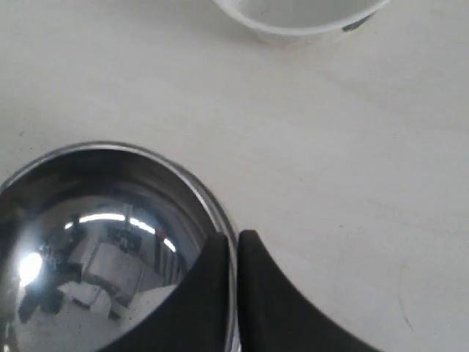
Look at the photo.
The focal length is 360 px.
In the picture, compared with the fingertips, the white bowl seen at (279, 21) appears higher.
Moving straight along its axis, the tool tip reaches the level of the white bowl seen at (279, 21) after 18.7 centimeters.
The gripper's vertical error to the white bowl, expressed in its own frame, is 7.5 centimeters up.
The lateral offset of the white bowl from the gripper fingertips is 3.7 centimeters right.
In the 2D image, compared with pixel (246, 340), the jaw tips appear higher.
